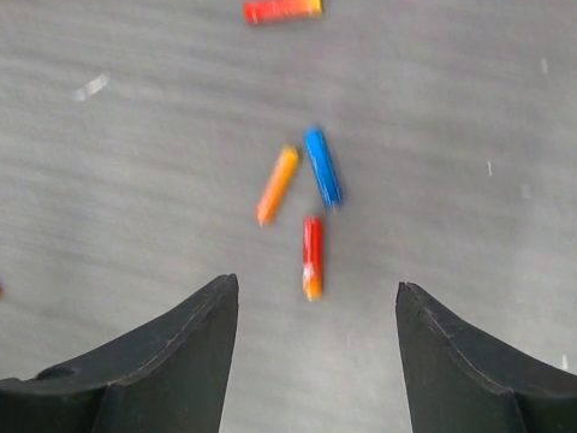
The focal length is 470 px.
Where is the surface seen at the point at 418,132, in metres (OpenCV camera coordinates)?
(0.069, -0.044, 0.246)

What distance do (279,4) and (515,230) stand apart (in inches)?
6.78

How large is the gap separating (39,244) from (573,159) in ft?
1.024

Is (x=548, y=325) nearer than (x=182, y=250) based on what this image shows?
Yes

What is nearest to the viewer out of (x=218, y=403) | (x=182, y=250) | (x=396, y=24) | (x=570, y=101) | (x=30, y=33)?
(x=218, y=403)

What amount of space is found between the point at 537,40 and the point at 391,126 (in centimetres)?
8.4

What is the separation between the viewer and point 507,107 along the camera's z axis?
235 mm

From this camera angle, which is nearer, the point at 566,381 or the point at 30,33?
the point at 566,381

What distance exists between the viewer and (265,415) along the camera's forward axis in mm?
269

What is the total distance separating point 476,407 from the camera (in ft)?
0.228

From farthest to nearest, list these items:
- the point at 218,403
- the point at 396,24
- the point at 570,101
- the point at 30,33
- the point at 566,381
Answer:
the point at 30,33, the point at 396,24, the point at 570,101, the point at 218,403, the point at 566,381

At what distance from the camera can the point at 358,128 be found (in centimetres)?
25.4

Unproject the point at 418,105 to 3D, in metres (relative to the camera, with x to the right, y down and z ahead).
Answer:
(0.069, -0.059, 0.246)

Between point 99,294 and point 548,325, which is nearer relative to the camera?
point 548,325

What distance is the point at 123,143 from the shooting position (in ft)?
0.947

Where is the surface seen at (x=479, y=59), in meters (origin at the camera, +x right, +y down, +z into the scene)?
(0.098, -0.081, 0.238)

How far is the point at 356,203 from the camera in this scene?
255 millimetres

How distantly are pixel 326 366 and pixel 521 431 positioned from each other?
0.702ft

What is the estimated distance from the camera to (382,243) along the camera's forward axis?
0.824 feet

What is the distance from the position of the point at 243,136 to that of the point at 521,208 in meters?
0.155

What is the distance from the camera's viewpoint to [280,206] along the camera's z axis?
265mm

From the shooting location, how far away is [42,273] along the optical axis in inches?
11.95

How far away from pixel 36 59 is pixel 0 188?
8.3 cm
